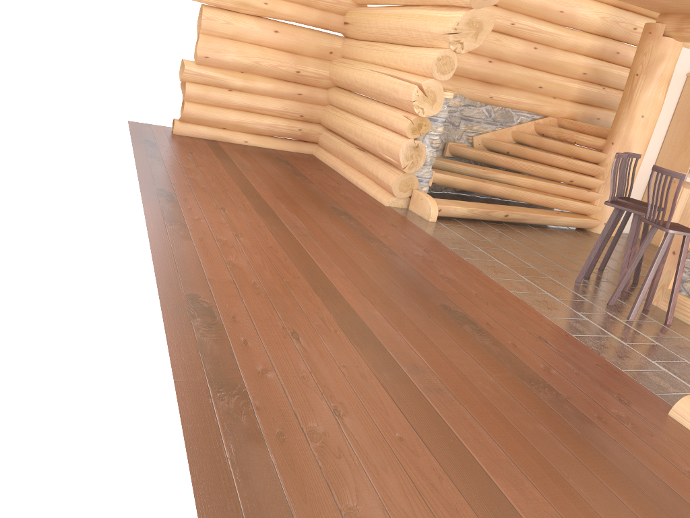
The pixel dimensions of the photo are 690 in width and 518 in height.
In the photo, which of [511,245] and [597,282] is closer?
[597,282]

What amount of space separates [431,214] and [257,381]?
457 cm

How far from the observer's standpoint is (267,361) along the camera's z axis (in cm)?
331

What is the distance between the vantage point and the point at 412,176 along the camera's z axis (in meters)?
7.56

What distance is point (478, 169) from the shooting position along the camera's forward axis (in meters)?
8.48

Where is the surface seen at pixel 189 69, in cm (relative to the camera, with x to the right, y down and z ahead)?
(-236, -286, 906)

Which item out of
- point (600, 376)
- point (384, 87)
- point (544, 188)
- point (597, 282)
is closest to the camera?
point (600, 376)

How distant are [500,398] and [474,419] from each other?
1.17ft

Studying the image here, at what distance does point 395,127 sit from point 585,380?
4484 mm

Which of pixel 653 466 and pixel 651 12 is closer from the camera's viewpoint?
pixel 653 466

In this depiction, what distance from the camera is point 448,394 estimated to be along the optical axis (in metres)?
3.37

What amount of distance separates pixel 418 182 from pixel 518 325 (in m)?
3.38

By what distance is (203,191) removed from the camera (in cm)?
647

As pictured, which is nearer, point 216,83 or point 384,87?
point 384,87

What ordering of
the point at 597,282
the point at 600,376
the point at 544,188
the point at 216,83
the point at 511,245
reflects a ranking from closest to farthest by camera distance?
the point at 600,376
the point at 597,282
the point at 511,245
the point at 544,188
the point at 216,83

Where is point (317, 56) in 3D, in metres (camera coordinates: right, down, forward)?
(-0.44, -3.30, 9.73)

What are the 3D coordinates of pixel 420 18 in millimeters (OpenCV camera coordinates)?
(921, -2943, 7322)

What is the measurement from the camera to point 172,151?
26.6 ft

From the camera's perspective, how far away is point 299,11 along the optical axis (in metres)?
9.34

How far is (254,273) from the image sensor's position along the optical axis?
4509mm

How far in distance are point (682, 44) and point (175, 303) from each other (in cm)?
769

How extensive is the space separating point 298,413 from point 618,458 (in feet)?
5.51

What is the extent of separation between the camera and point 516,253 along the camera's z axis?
21.9ft
